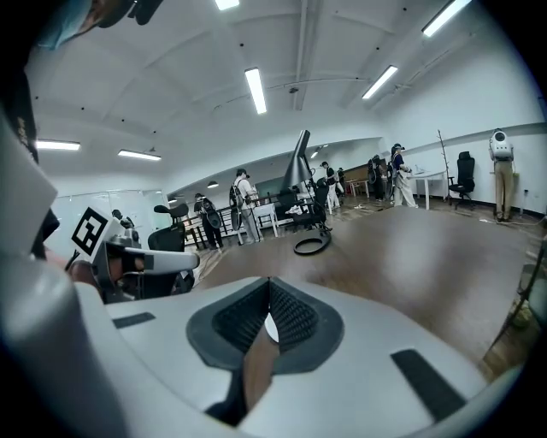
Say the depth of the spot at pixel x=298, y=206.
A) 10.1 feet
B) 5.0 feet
A
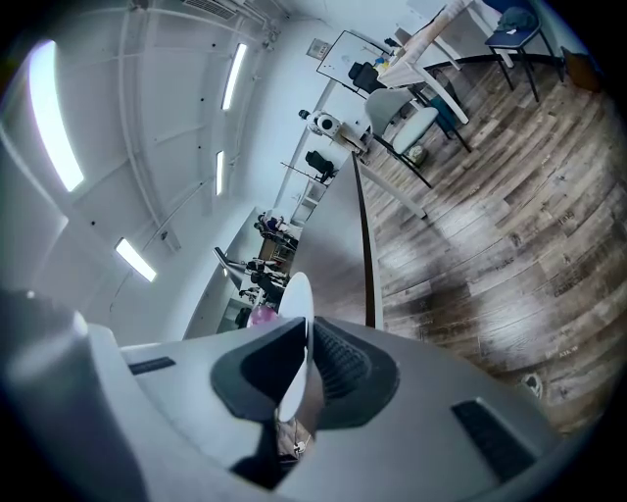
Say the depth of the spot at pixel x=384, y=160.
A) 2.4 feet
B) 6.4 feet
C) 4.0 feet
B
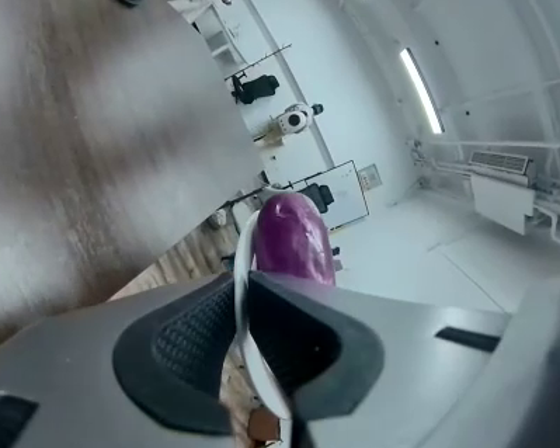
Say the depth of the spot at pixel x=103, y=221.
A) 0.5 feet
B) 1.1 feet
A
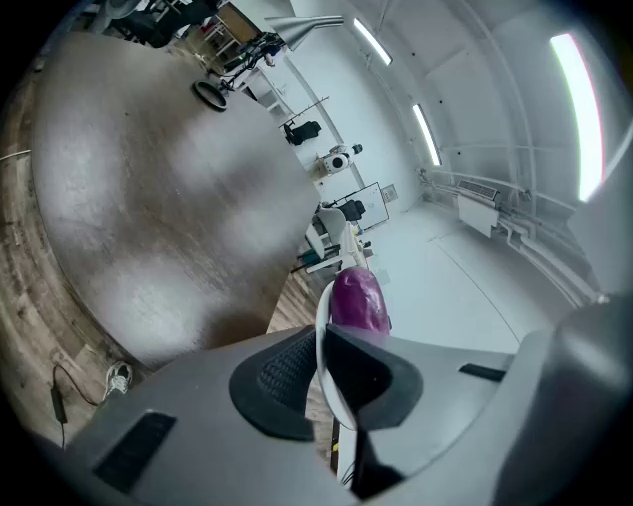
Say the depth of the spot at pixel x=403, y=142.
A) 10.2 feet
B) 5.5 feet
A
